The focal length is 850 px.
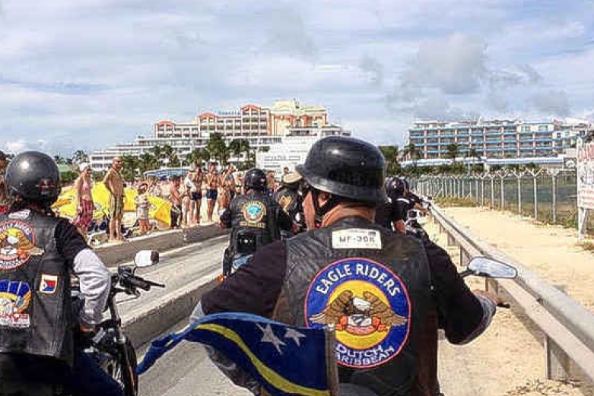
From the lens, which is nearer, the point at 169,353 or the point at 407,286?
the point at 407,286

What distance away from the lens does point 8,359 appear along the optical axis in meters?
3.90

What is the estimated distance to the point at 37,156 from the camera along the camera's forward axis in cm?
448

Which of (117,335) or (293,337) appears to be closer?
(293,337)

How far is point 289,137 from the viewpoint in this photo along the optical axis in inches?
1489

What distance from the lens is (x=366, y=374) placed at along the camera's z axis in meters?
2.68

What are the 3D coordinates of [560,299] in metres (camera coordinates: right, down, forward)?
(1.78, 0.69, 5.93)

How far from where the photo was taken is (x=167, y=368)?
8.26 meters

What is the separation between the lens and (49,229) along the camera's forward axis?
4064 mm

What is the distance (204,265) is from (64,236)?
13.9 meters

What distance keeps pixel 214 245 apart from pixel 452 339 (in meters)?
20.5

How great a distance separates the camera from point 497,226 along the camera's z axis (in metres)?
27.7

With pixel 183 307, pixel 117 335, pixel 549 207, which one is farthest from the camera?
pixel 549 207

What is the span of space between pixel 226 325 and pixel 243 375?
427 mm

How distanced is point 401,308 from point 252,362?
52 centimetres

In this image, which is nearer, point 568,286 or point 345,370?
point 345,370

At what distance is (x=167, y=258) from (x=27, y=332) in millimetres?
15831

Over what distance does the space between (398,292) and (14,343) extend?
6.71 ft

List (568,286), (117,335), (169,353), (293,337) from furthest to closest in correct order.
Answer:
(568,286), (169,353), (117,335), (293,337)

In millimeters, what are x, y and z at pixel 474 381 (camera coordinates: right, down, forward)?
(1543, 1599, 7604)

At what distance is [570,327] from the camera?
217 inches

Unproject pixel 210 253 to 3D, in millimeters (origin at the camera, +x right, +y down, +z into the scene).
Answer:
(-2125, 1361, 20824)

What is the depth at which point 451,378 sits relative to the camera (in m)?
7.72
